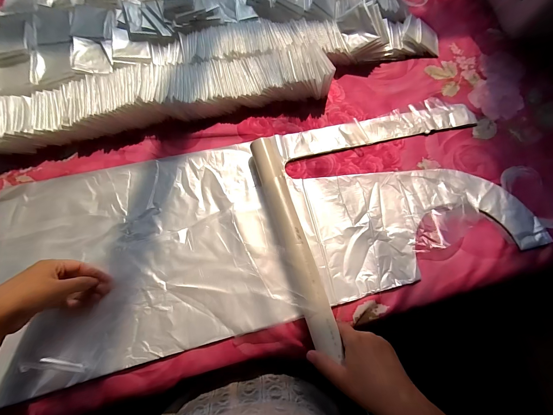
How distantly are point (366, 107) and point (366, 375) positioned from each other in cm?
46.1

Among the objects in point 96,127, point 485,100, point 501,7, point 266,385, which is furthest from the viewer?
point 501,7

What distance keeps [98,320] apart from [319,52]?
571 millimetres

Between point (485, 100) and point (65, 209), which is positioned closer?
point (65, 209)

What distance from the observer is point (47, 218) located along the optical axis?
0.39 m

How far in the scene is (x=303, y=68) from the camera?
452 millimetres

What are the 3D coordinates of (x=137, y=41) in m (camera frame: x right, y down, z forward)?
(-0.264, -0.314, 0.460)

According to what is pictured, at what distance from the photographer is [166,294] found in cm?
35.9

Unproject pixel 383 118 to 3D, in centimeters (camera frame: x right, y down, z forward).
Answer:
(21.5, -17.8, 48.7)

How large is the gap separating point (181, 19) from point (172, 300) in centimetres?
51.4

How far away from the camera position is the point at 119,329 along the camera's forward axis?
0.34 metres

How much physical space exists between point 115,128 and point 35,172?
147mm

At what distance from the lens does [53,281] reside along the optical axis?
1.000 ft

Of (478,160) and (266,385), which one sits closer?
(266,385)

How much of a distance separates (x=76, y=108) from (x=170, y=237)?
26.8 cm

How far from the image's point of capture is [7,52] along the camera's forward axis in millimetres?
415

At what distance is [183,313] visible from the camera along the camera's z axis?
353 mm

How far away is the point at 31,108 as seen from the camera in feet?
1.32

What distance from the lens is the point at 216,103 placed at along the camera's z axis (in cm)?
44.3

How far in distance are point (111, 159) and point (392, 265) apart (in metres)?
0.51

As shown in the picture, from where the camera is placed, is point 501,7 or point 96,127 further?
point 501,7

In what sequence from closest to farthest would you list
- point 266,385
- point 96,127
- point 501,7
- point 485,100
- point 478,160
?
1. point 266,385
2. point 96,127
3. point 478,160
4. point 485,100
5. point 501,7

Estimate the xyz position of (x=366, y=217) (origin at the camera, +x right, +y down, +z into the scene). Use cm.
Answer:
(15.4, 1.7, 41.7)
